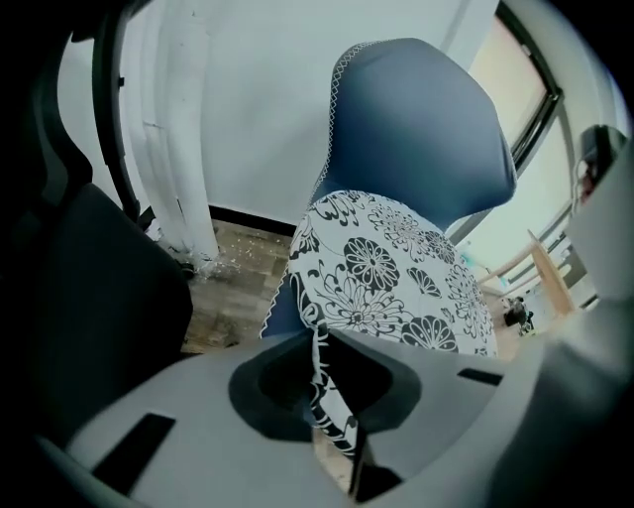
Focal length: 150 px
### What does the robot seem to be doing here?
Handling a cloth on a chair

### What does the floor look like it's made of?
Wood or wood-look planks

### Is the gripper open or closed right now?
Closed, or nearly so

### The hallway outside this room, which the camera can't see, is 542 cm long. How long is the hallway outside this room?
The hallway outside is 542 cm long.

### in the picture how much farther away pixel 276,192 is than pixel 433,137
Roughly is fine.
404 mm

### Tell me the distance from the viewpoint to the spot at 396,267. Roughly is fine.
178 mm

